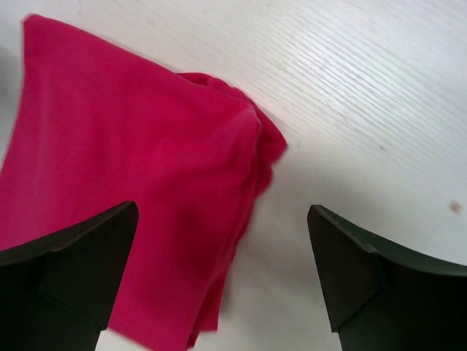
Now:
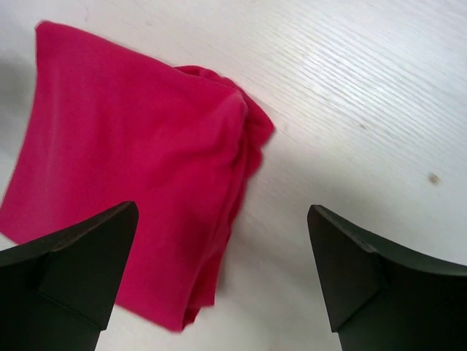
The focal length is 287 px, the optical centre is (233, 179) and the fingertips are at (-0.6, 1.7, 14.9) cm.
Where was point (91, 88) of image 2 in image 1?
[85, 92]
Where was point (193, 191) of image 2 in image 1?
[198, 210]
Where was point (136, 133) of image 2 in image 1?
[136, 145]
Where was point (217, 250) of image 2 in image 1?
[223, 271]
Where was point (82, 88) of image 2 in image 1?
[74, 89]
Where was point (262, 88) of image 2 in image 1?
[274, 101]
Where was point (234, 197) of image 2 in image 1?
[243, 218]
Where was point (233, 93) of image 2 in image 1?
[246, 109]
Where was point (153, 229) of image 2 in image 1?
[154, 248]
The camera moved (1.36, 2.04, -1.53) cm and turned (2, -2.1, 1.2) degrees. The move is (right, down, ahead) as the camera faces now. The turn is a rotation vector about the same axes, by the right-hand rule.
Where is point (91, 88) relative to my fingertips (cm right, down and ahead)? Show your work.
In image 1: (85, 92)
Lens distortion: small
Without the rotation = (85, 92) rotated by (-2, 2.1, -1.2) degrees = (98, 107)
Shift in y = 107 - 88 = 19 px
Pixels from centre = 107 - 179 = -72 px
Depth = (focal length * move down - pixels from centre * move ahead) / shift = (287 * 2.04 - (-72) * (-1.53)) / 19 = (585.48 - 110.16) / 19 = 475.32 / 19 = 25.0 cm
Right of the camera ≈ -12.5 cm
Down from the camera ≈ -8.1 cm
From the fingertips = (right, down, depth) - fingertips = (-12.5, -8.1, 25.0) - (-0.6, 1.7, 14.9) = (-11.9, -9.8, 10.1) cm
Would closing now pinch that exact spot? no
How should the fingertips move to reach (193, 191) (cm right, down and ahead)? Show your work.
In image 1: (198, 210)
Lens distortion: small
Without the rotation = (198, 210) rotated by (-2, 2.1, -1.2) degrees = (209, 221)
Shift in y = 221 - 191 = 30 px
Pixels from centre = 221 - 179 = 42 px
Depth = (focal length * move down - pixels from centre * move ahead) / shift = (287 * 2.04 - 42 * (-1.53)) / 30 = (585.48 - (-64.26)) / 30 = 649.74 / 30 = 21.7 cm
Right of the camera = (x - centre x) * depth / focal length = (193 - 233) * 21.7 / 287 = -3.0 cm
Down from the camera = (y - centre y) * depth / focal length = (191 - 179) * 21.7 / 287 = 0.9 cm
From the fingertips = (right, down, depth) - fingertips = (-3.0, 0.9, 21.7) - (-0.6, 1.7, 14.9) = (-2.4, -0.8, 6.8) cm
Would closing now pinch that exact spot? no
